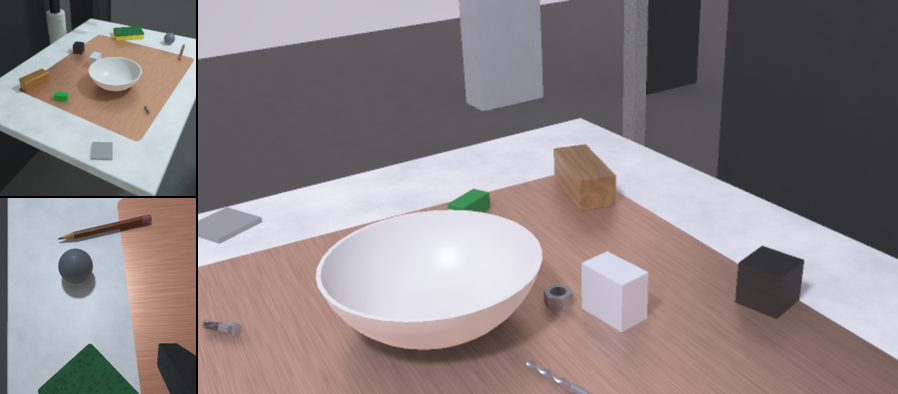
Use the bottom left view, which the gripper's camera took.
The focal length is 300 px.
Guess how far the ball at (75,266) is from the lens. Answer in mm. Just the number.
346
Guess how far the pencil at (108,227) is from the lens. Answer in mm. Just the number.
405
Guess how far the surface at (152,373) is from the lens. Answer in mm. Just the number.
333
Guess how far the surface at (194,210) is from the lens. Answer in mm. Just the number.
425
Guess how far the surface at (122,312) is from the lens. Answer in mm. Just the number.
364
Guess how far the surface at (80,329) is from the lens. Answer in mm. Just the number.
355
